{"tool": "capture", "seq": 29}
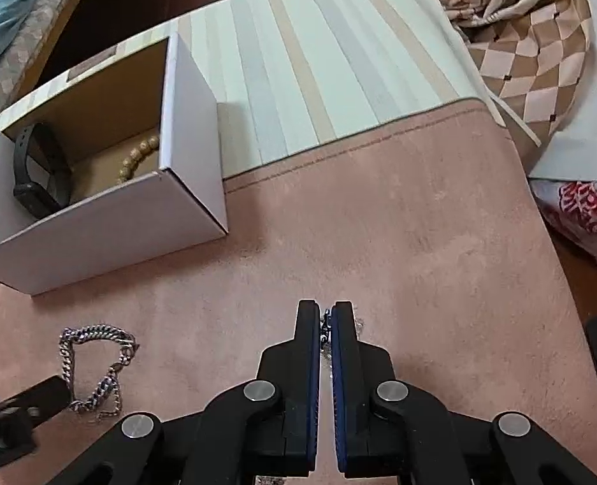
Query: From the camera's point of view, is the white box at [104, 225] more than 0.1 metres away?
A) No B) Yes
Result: B
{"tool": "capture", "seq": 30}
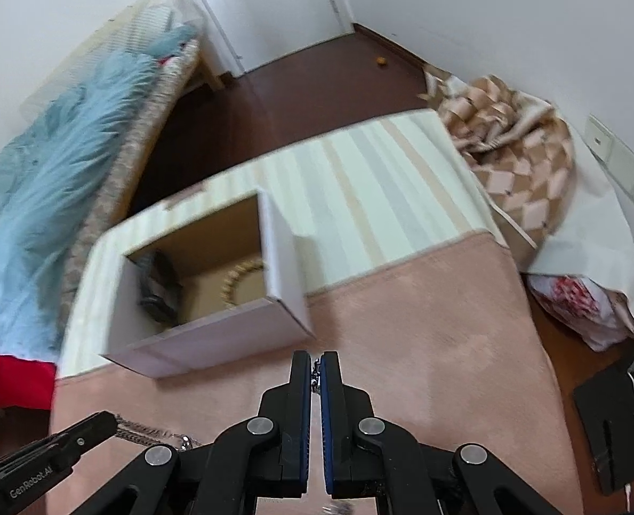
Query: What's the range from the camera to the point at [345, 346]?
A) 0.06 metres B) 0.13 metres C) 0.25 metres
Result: C
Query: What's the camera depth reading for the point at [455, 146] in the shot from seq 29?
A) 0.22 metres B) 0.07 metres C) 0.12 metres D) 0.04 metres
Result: A
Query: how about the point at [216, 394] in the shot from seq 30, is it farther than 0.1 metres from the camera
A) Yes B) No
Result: A
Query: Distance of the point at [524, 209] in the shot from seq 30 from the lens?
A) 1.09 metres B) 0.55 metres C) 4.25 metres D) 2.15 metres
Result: B
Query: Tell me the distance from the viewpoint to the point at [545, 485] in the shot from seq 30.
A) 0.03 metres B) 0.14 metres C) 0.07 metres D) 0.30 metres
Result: B
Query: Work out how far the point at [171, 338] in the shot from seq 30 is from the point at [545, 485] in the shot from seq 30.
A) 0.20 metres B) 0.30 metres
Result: B
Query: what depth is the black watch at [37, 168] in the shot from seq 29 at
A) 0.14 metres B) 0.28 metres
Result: B
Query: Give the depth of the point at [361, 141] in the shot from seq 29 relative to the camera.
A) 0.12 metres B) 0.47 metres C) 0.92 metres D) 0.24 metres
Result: D
